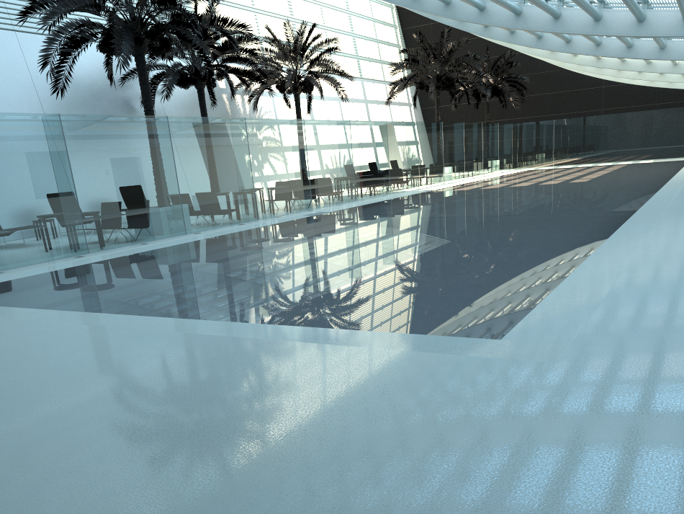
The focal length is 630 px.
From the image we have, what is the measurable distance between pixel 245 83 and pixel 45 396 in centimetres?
2115

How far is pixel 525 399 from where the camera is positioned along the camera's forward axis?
11.6ft

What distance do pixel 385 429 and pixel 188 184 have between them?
43.4 ft

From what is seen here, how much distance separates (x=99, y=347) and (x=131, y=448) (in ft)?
8.11

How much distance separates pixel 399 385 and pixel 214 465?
139 centimetres

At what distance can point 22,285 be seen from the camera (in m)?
9.84

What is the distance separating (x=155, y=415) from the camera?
3774mm

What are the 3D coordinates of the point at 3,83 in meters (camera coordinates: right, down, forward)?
(-9.59, -4.80, 19.17)

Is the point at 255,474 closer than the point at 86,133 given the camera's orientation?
Yes

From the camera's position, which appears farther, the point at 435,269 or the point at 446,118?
the point at 446,118

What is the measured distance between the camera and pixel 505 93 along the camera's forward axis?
3807 centimetres

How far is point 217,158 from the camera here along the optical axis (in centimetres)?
1657

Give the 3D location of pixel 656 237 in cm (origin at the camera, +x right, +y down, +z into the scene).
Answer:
(448, -27, 909)

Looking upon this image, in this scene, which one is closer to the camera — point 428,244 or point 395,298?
point 395,298

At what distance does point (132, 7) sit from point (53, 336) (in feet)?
32.3

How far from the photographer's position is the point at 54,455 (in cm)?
330

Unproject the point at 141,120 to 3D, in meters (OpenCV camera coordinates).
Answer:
(-4.35, -2.90, 14.48)

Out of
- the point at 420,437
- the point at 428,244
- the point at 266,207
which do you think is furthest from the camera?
the point at 266,207

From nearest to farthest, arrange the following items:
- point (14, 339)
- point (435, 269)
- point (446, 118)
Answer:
point (14, 339)
point (435, 269)
point (446, 118)

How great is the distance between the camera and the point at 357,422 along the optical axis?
3403 millimetres

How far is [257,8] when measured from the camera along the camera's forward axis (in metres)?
30.9

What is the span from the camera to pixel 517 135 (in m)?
40.4

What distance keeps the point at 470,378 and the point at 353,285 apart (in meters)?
3.79
